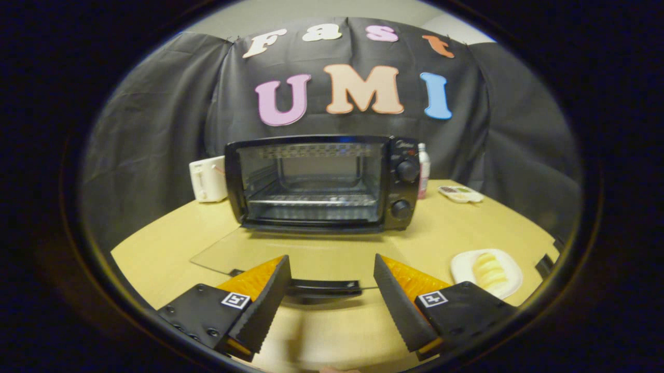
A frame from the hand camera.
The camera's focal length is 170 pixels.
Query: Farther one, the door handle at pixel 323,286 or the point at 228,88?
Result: point at 228,88
